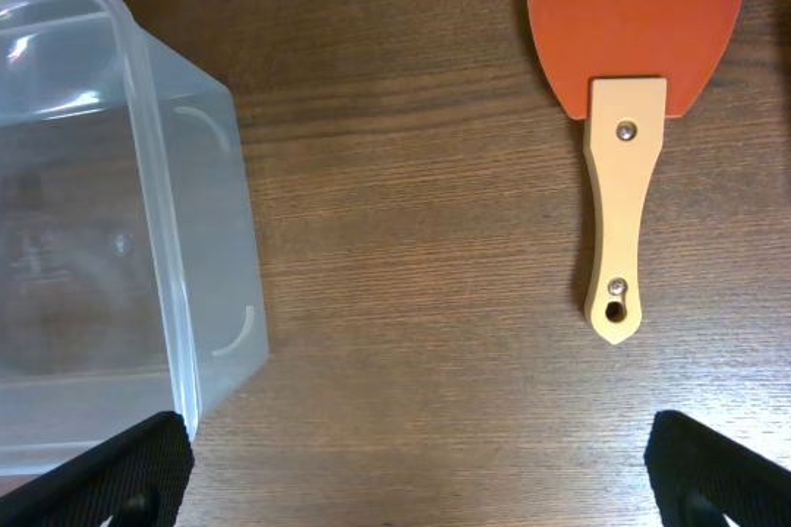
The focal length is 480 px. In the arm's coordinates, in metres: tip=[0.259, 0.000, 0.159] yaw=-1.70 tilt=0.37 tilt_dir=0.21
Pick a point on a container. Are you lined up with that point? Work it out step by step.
Container: at (109, 321)
Spot straight below the gripper: (452, 301)
Error right in the picture ~ -0.213 m
Error up in the picture ~ -0.020 m
Picture right, in the arm's axes = (cos(yaw), sin(yaw)) = (cos(-1.70), sin(-1.70)) = (-0.129, -0.992)
Picture up, in the arm's axes = (-sin(yaw), cos(yaw)) = (0.992, -0.129)
Move = error right * picture right + error up * picture up = -0.213 * (-0.129, -0.992) + (-0.020) * (0.992, -0.129) = (0.008, 0.214) m
New position = tip + move = (0.259, 0.000) + (0.008, 0.214) = (0.267, 0.214) m
Length of the move = sqrt(0.008**2 + 0.214**2) = 0.214 m
Lined up (within 0.02 m)? 0.214 >= 0.02, so no
